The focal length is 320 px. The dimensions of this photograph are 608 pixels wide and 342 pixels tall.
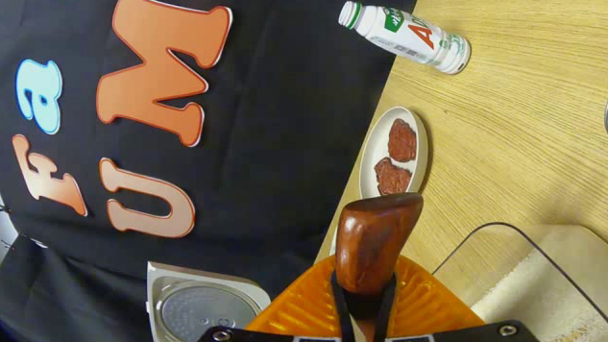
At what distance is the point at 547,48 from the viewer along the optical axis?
0.223 meters

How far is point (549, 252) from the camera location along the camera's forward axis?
0.204 metres

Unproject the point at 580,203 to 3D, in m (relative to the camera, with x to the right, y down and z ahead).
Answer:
(0.231, 0.047, 0.184)

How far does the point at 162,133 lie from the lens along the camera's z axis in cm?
72.3

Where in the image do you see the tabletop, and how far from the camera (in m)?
(569,53), 0.194 m

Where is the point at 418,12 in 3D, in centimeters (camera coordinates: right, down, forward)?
(22.9, -36.9, 52.2)

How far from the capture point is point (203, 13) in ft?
1.880

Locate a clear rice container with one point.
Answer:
(559, 303)

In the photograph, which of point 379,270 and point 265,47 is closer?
point 379,270

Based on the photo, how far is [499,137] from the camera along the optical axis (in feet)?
0.982

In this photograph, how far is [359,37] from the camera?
63.4 cm

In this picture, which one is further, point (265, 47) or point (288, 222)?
point (288, 222)

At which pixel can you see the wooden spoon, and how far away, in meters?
(371,244), 0.093 meters

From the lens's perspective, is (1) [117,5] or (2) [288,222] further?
(2) [288,222]

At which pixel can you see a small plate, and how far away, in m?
[395, 152], 0.521 m

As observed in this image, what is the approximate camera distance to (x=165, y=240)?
93.4 cm

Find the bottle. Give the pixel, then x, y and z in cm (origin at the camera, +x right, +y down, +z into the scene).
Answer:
[404,36], at (12.3, -18.8, 33.3)

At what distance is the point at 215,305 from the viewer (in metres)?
0.489

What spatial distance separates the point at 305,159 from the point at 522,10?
63.4cm

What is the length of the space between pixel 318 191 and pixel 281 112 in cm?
27.8

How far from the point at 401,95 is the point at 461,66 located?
193 mm

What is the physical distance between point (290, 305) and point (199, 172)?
752 millimetres

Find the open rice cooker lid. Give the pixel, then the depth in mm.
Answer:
(201,310), 477 mm
